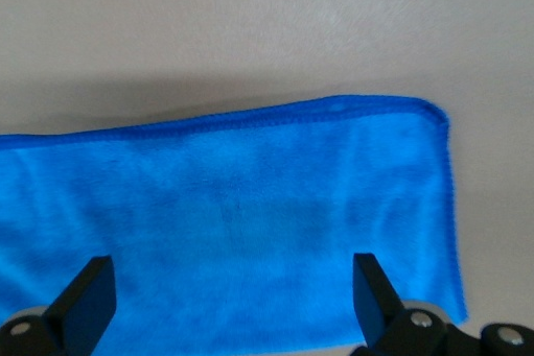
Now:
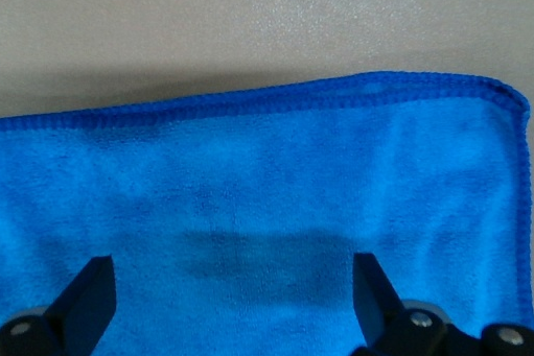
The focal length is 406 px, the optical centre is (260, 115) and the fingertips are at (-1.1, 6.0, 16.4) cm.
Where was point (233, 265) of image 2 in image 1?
[239, 238]
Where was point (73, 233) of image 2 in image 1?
[121, 216]
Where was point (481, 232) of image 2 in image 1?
[419, 210]
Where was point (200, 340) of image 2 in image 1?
[215, 295]
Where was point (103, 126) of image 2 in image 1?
[143, 138]
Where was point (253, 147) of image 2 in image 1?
[251, 151]
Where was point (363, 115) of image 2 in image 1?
[330, 127]
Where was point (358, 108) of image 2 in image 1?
[327, 122]
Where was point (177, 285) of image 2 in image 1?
[197, 254]
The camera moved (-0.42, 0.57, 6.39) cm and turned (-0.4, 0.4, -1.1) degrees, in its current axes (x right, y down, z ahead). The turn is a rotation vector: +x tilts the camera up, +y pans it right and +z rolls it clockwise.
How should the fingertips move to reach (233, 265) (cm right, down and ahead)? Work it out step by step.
In image 1: (239, 238)
Lens distortion: small
Corrected for the turn = (239, 238) rotated by (0.4, -0.4, 1.1) degrees = (234, 235)
Parallax in y = 235 - 265 = -30 px
Pixels from centre = 235 - 115 = 120 px
Depth = (focal length * move down - pixels from centre * move ahead) / parallax = (406 * 0.57 - 120 * 6.39) / (-30) = (231.42 - 766.8) / (-30) = -535.38 / (-30) = 17.8 cm
Right of the camera = (x - centre x) * depth / focal length = (233 - 260) * 17.8 / 406 = -1.2 cm
Down from the camera = (y - centre y) * depth / focal length = (265 - 115) * 17.8 / 406 = 6.6 cm
Offset = (right, down, depth) - fingertips = (-1.2, 6.6, 17.8) - (-1.1, 6.0, 16.4) = (-0.1, 0.6, 1.4) cm
Between the fingers? maybe
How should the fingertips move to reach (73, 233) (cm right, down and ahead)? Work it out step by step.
In image 1: (121, 216)
Lens distortion: small
Corrected for the turn = (121, 216) rotated by (0.4, -0.4, 1.1) degrees = (116, 211)
Parallax in x = 116 - 73 = 43 px
Pixels from centre = 116 - 260 = -144 px
Depth = (focal length * move right - pixels from centre * move ahead) / parallax = (406 * (-0.42) - (-144) * 6.39) / 43 = (-170.52 - (-920.16)) / 43 = 749.64 / 43 = 17.4 cm
Right of the camera = (x - centre x) * depth / focal length = (73 - 260) * 17.4 / 406 = -8.0 cm
Down from the camera = (y - centre y) * depth / focal length = (233 - 115) * 17.4 / 406 = 5.1 cm
Offset = (right, down, depth) - fingertips = (-8.0, 5.1, 17.4) - (-1.1, 6.0, 16.4) = (-6.9, -0.9, 1.0) cm
Between the fingers? no
